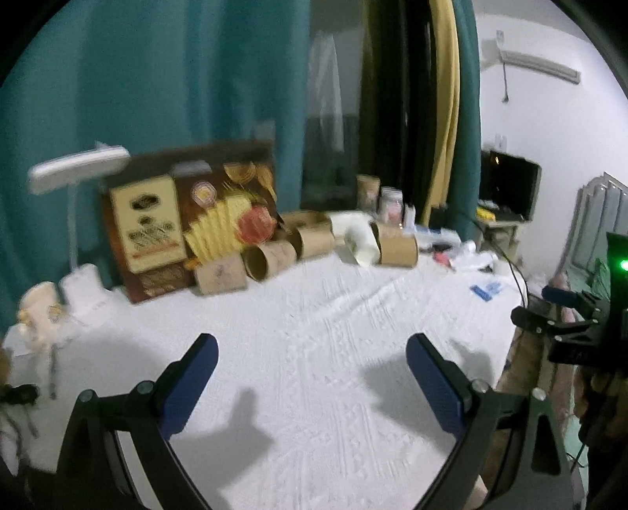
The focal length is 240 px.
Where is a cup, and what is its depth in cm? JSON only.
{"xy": [267, 259], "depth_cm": 43.3}
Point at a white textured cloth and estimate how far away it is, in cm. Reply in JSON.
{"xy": [313, 413], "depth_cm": 23.3}
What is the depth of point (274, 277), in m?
0.481
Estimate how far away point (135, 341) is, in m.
0.295
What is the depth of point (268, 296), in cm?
42.6
